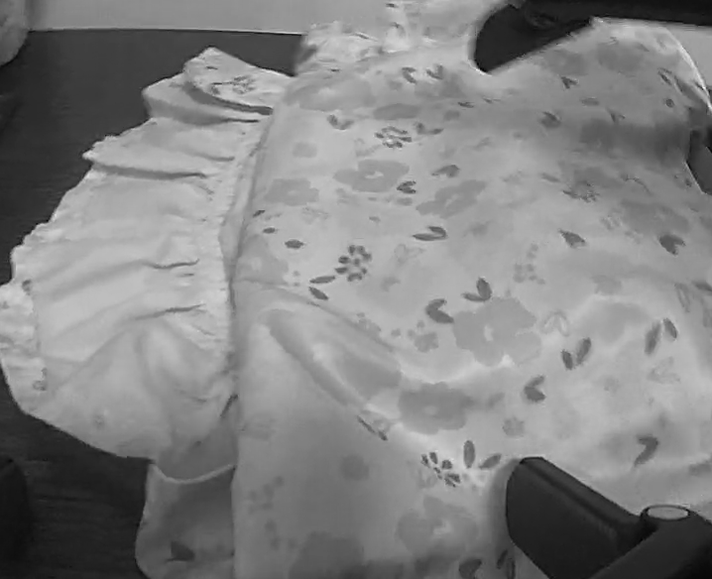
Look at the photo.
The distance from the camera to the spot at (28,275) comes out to 19.6 cm.
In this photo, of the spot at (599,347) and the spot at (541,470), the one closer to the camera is the spot at (541,470).
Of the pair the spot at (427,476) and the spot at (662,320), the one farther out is the spot at (662,320).
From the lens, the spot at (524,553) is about 13.6 cm away.
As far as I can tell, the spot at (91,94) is 29.6 cm from the camera.
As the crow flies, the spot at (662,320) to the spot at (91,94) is 24.7 cm.
